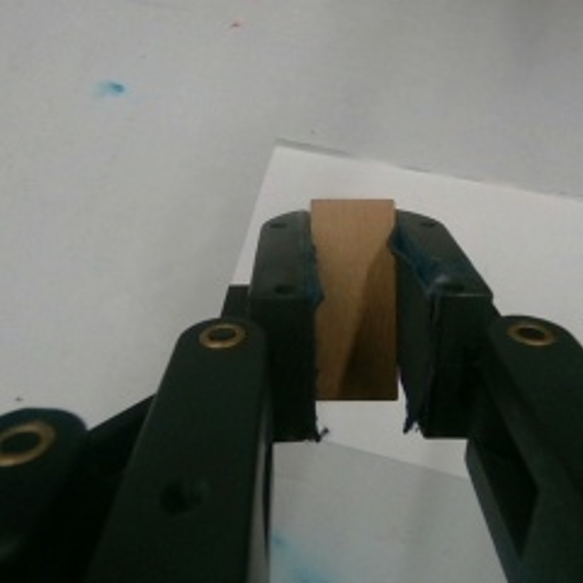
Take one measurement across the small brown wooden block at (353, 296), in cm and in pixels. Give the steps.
True span ≈ 3.9 cm
Endpoints: (353, 200), (353, 399)
Span in the image = 399 − 200 = 199 px
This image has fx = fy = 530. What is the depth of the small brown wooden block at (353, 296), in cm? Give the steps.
Depth = focal length × true span ÷ span in the image = 530 × 3.9 ÷ 199 = 10.4 cm
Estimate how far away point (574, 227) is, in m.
0.19
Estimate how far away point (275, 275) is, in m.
0.09
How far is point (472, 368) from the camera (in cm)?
8.5
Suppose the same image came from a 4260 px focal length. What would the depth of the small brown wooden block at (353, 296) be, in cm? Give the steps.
Depth = focal length × true span ÷ span in the image = 4260 × 3.9 ÷ 199 = 83.5 cm
